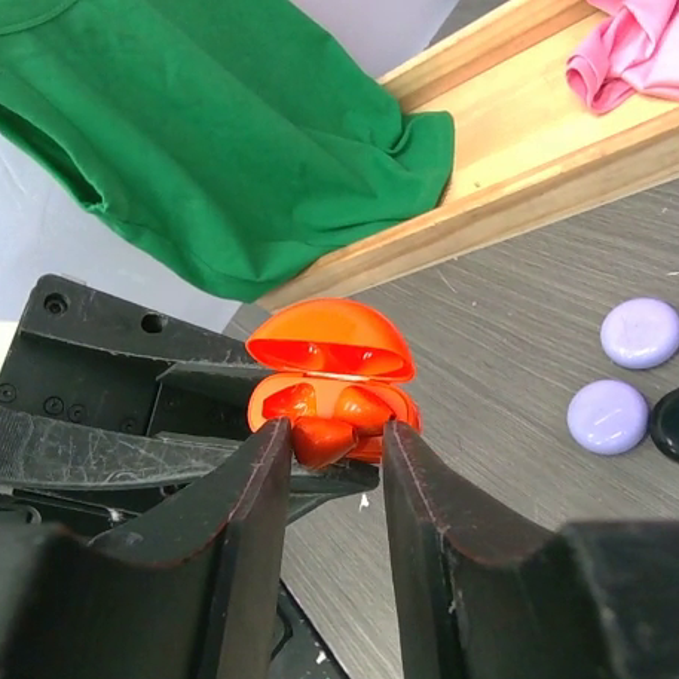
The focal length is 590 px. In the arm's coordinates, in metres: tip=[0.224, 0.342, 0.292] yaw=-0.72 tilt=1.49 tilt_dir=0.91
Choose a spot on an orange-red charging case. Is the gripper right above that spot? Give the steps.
Orange-red charging case: pixel (327, 345)
Spot straight below the gripper: (342, 437)
Gap right in the image: about 0.006 m, after correcting for the viewing angle (in raw pixels, the point is left of the landing spot)
Gap up in the image: about 0.019 m
Image right, in the arm's axes = (cos(yaw), sin(yaw)) = (cos(-0.72), sin(-0.72)) = (0.752, -0.659)
Image up, in the arm's axes = (-sin(yaw), cos(yaw)) = (0.659, 0.752)
Move = gap right * image right + gap up * image up = 0.006 * (0.752, -0.659) + 0.019 * (0.659, 0.752) = (0.017, 0.010) m
Target = tip + move = (0.224, 0.342) + (0.017, 0.010) = (0.241, 0.352) m
Distance to move = sqrt(0.017^2 + 0.010^2) = 0.01972 m
Lined up (within 0.02 m)? 0.01972 < 0.02, so yes
